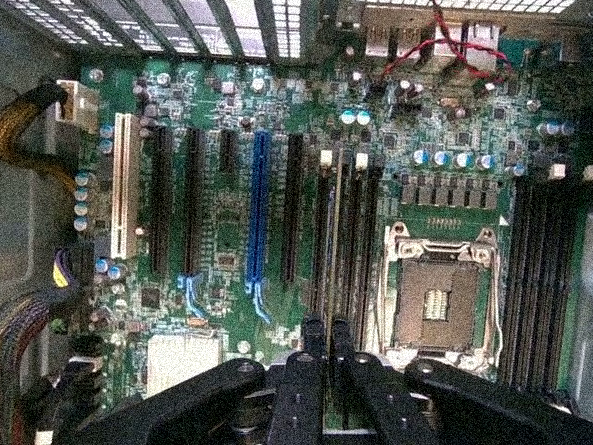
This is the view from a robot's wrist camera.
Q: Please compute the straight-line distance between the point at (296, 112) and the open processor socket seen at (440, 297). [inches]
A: 5.9 inches
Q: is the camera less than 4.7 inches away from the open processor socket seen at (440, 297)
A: no
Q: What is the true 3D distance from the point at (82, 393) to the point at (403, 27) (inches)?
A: 11.8 inches
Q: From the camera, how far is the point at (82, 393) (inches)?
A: 9.2 inches
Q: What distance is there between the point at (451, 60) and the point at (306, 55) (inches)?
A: 3.2 inches
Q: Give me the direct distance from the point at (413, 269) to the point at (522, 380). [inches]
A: 4.1 inches
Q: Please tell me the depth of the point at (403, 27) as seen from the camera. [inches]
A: 8.1 inches
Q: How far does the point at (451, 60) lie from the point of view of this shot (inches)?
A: 8.0 inches
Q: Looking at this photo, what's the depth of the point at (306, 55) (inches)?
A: 8.3 inches
